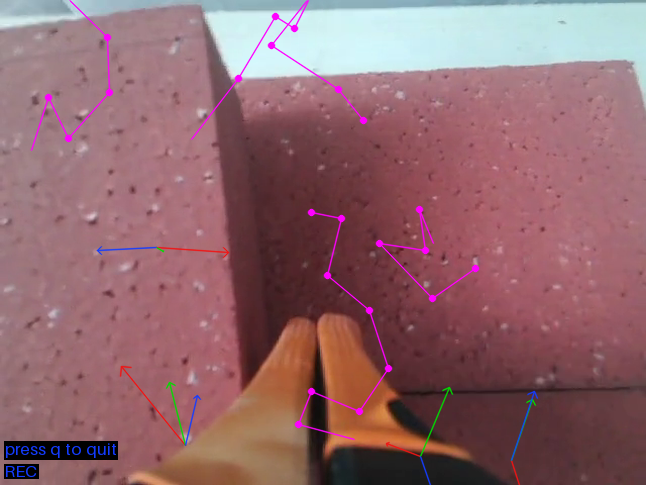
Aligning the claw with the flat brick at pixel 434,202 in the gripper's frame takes 0.039 meters right and 0.019 meters up.
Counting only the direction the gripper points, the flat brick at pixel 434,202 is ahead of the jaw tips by 0.057 meters.
